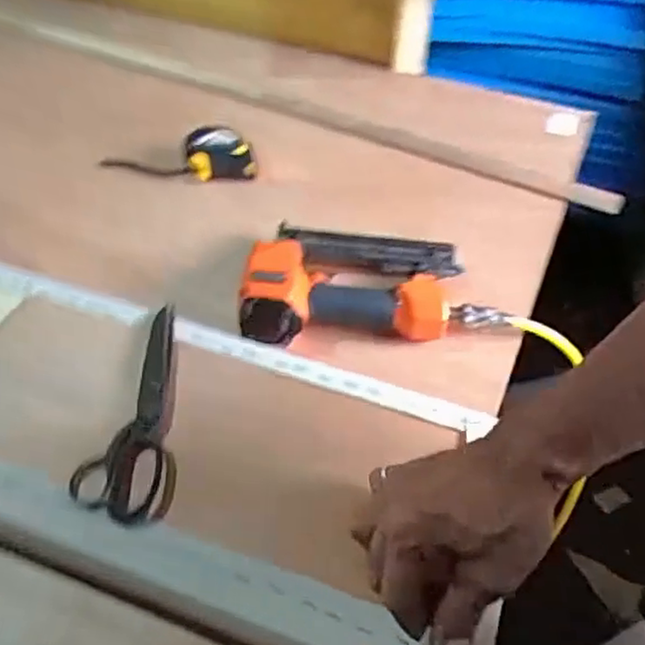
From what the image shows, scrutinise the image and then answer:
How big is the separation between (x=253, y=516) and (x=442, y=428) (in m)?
0.150

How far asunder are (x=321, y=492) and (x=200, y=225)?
0.398m

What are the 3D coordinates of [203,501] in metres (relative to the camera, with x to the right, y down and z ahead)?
(-0.082, 0.124, 0.465)

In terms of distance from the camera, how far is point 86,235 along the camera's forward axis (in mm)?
766

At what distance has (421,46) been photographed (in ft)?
4.252

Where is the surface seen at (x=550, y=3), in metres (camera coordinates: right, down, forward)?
(0.406, -0.568, 1.192)

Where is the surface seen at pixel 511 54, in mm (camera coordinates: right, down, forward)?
(355, -504, 1258)

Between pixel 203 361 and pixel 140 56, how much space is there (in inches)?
28.00

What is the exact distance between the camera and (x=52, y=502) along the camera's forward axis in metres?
0.439

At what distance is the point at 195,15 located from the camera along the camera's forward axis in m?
1.153

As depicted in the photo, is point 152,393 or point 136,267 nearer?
point 152,393

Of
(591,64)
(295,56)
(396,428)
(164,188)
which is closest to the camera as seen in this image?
(396,428)

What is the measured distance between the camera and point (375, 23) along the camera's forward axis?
3.695 ft

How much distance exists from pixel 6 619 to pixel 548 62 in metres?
1.246

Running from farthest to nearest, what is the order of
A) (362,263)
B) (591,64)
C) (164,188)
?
(591,64) → (164,188) → (362,263)

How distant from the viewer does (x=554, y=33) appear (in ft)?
4.026

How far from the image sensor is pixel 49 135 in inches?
41.83

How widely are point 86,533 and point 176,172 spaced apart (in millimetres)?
490

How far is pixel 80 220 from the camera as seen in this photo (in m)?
0.774

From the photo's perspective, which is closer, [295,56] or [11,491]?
[11,491]

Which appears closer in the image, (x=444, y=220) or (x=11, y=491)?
(x=11, y=491)

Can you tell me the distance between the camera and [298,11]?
1.126m

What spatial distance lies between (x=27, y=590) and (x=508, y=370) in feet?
1.436
